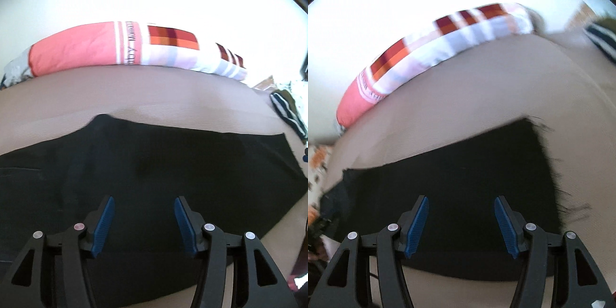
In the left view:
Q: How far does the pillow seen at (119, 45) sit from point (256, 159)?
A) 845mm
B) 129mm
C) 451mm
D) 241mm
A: C)
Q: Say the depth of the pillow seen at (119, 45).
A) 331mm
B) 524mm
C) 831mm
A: A)
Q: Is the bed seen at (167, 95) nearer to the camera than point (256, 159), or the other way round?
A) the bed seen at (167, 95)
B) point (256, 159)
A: B)
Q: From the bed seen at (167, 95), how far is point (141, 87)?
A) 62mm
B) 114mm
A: A)
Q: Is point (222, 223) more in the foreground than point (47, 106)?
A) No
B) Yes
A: B)
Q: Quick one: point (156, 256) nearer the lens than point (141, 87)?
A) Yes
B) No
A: A)
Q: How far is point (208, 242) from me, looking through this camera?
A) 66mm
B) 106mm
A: A)
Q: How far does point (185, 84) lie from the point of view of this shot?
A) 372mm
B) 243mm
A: A)
